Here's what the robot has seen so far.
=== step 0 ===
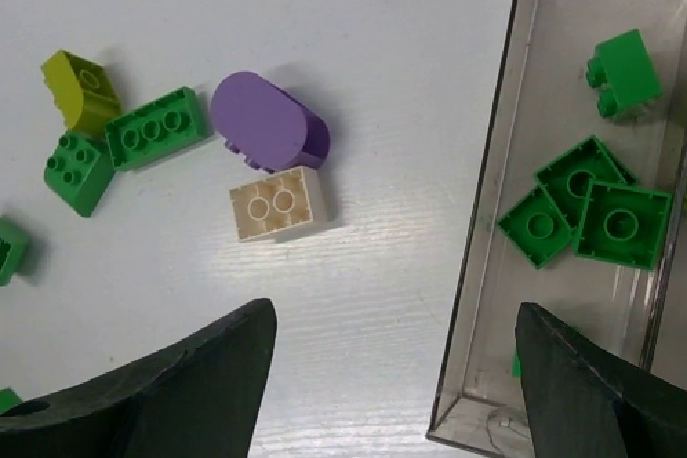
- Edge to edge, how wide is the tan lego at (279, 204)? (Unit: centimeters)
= 3.1
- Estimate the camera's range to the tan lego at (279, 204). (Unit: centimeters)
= 29.6
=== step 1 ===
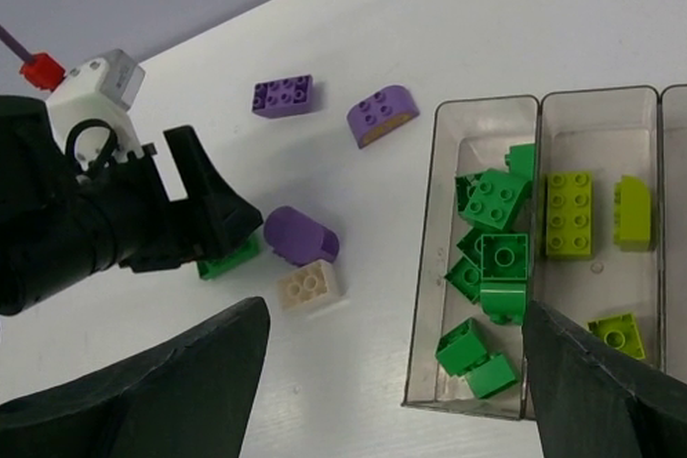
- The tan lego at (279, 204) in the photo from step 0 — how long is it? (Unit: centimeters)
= 5.0
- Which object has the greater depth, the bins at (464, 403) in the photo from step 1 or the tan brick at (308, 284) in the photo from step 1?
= tan brick
